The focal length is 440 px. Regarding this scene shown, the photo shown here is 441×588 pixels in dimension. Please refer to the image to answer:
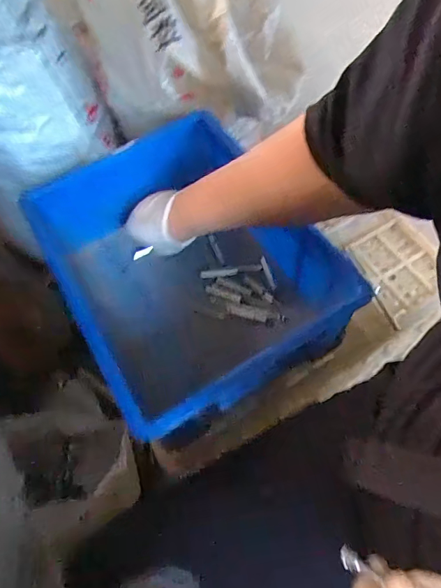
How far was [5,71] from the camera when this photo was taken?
1.929ft

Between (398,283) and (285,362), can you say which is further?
(398,283)

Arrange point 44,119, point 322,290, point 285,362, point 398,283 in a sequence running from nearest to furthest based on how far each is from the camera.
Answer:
point 285,362 → point 322,290 → point 398,283 → point 44,119

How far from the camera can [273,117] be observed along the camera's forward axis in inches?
24.69

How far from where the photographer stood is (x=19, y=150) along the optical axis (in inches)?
25.66

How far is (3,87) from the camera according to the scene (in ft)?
1.94

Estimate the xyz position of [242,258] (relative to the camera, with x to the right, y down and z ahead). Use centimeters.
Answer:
(3.0, -4.7, 58.6)

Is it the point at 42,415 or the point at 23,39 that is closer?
the point at 23,39

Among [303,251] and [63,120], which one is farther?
[63,120]

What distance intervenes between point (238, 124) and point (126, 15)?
0.23 m

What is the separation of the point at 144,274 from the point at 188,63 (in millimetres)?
283

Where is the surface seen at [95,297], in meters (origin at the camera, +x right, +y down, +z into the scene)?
(-0.173, 0.005, 0.601)

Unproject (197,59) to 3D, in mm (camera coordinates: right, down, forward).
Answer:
(-29, -303, 564)

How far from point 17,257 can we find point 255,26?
20.07 inches

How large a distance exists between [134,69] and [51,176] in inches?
8.60

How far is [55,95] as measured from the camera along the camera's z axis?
2.140 ft

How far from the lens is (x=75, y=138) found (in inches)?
27.29

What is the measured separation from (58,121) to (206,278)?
342 mm

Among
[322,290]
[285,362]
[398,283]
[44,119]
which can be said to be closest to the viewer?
[285,362]

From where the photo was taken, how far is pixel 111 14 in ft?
1.81

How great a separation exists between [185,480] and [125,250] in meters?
0.33

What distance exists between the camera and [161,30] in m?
0.55

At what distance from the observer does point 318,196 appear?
0.38 metres
